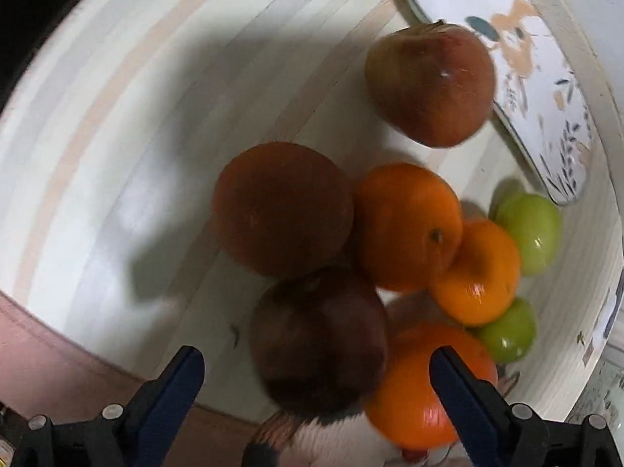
**Question:** Scanning upward from the bottom edge of the image, which of the red apple or the brownish fruit near 284,210 do you hit first?
**Answer:** the brownish fruit

**Question:** In a swap of the dark red fruit near 318,338 and the red apple, is the dark red fruit near 318,338's trip across the image toward the right or left?
**Answer:** right

**Question:** Which way should the red apple slide to reach the nearer side edge of the photo, left or right?
**Answer:** right

